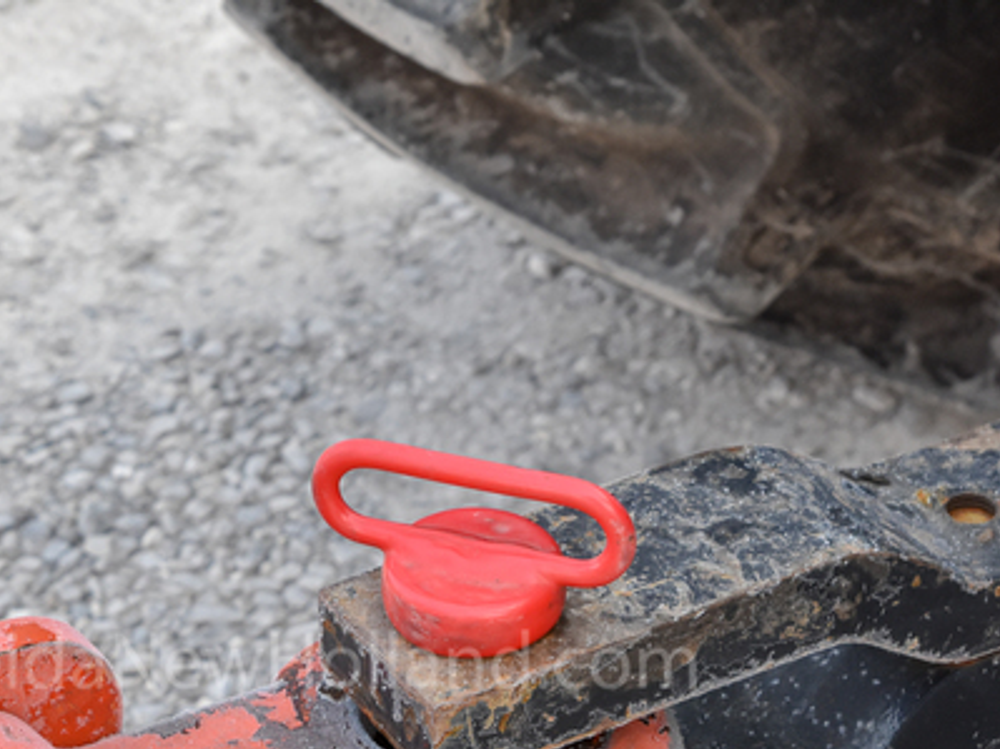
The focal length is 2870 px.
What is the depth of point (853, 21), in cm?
137.5
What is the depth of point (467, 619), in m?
0.917
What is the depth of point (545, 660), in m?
0.922
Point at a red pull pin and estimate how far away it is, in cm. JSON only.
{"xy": [472, 549], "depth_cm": 93.9}
